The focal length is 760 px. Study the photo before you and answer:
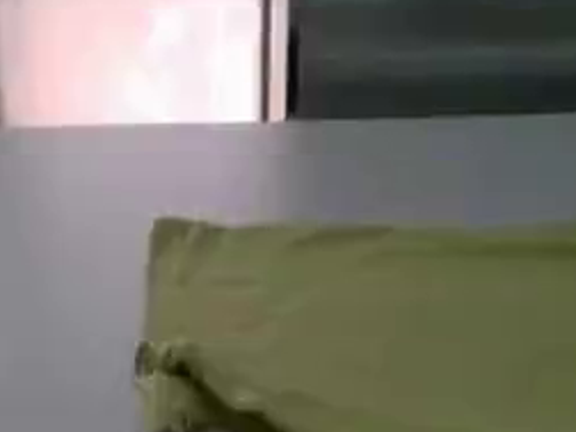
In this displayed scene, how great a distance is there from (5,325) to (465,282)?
242 mm

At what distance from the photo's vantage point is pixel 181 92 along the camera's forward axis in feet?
6.004

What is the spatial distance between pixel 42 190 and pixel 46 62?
135.4 centimetres

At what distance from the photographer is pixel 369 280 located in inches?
16.49

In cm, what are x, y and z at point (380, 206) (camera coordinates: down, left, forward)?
(-0.5, -5.8, 52.6)

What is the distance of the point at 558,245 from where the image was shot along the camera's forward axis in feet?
1.481

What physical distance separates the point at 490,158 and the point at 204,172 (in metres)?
0.216

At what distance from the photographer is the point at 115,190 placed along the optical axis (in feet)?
1.780

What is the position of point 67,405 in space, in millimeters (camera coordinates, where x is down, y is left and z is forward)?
(83, 97, 316)

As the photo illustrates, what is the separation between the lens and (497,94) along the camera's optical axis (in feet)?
5.341

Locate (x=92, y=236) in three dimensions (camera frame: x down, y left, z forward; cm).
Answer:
(1.3, 12.6, 47.3)

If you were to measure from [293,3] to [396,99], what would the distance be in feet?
1.877

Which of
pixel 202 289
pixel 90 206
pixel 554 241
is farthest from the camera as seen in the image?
pixel 90 206

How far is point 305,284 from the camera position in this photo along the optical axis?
0.412 metres

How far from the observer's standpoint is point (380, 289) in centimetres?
41.2

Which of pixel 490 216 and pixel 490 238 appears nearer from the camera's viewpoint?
pixel 490 238

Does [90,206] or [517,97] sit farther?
[517,97]

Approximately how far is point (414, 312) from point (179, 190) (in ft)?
0.715

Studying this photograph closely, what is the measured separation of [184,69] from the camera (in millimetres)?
1808

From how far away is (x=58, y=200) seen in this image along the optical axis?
52.7 cm

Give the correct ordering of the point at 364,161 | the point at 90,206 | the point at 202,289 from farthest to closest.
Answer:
the point at 364,161
the point at 90,206
the point at 202,289

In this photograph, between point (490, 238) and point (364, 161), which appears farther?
point (364, 161)

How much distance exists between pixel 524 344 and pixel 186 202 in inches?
9.73
